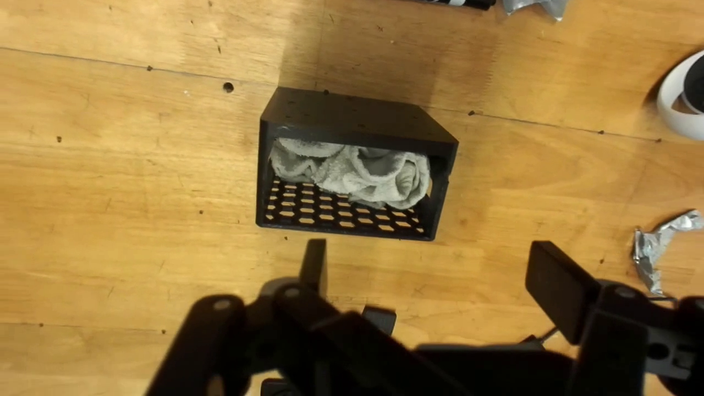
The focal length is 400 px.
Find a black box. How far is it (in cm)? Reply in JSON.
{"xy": [352, 121], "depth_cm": 29.3}
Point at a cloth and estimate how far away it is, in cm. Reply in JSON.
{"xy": [338, 171], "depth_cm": 31.4}
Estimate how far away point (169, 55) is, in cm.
36.1
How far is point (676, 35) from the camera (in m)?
0.389
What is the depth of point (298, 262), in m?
0.461
